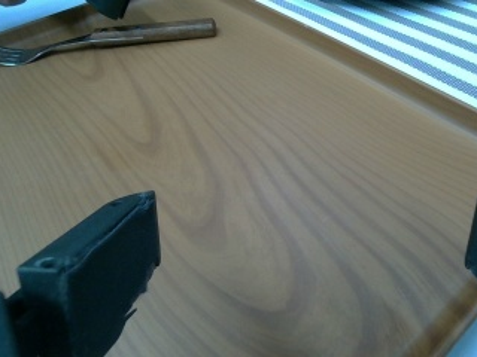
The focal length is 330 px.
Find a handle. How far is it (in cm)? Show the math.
Location: (191, 29)
Opposite edges: (88, 39), (214, 27)
Apparent size = √((214 − 88)² + (39 − 27)²) = 127 px
Real size ≈ 10.5 cm
Distance = focal length × real size ÷ apparent size = 330 × 10.5 ÷ 127 = 27.3 cm
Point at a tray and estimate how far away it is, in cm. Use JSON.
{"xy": [318, 165], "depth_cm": 17.0}
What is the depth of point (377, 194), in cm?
15.6
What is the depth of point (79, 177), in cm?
17.9
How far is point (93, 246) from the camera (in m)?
0.059
